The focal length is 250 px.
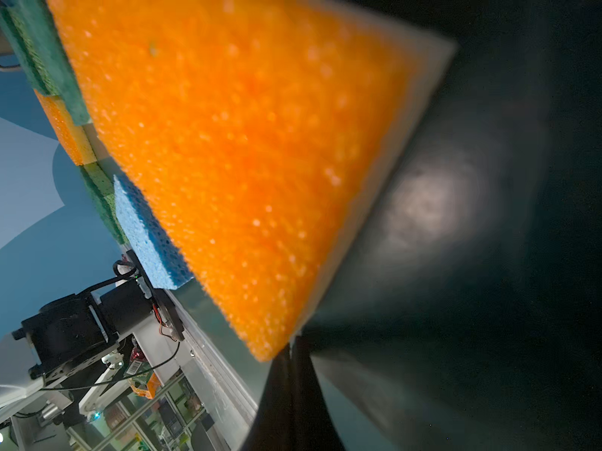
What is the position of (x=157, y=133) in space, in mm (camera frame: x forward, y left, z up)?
(64, 38, 23)

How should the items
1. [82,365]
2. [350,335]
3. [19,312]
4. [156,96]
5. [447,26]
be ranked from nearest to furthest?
1. [447,26]
2. [156,96]
3. [350,335]
4. [82,365]
5. [19,312]

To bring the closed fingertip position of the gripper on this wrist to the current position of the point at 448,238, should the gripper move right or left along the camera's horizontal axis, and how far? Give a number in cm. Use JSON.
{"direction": "right", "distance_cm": 3.1}

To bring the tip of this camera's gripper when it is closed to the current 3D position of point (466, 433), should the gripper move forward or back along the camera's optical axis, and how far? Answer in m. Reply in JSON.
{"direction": "back", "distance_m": 0.033}

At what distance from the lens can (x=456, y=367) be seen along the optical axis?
0.057 metres

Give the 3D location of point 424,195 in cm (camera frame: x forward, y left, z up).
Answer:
(4.4, -2.1, 0.5)

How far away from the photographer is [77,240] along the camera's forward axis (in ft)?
1.832

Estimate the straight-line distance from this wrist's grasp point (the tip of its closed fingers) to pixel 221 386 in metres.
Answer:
0.236

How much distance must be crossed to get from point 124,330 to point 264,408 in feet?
1.313

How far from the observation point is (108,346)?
345mm

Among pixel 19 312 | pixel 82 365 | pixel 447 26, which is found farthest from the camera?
pixel 19 312

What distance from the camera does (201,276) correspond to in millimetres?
96

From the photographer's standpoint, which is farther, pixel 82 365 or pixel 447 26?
pixel 82 365

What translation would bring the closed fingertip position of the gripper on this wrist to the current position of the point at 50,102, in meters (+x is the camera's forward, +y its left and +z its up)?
(0.147, 0.259, 0.168)

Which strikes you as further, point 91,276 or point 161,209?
point 91,276

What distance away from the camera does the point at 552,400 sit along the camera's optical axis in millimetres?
47

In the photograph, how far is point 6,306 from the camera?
1.655 ft

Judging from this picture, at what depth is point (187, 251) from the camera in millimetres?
92

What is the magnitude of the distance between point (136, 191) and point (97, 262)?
0.631 metres

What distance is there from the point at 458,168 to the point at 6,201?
28.86 inches

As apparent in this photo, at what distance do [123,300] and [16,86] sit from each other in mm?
431

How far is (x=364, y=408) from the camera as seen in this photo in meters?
0.092

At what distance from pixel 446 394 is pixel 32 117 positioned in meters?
0.709

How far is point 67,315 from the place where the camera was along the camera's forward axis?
1.054 ft

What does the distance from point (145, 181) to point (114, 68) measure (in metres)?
0.032

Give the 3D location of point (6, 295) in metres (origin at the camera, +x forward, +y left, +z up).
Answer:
(0.499, 0.625, -0.139)
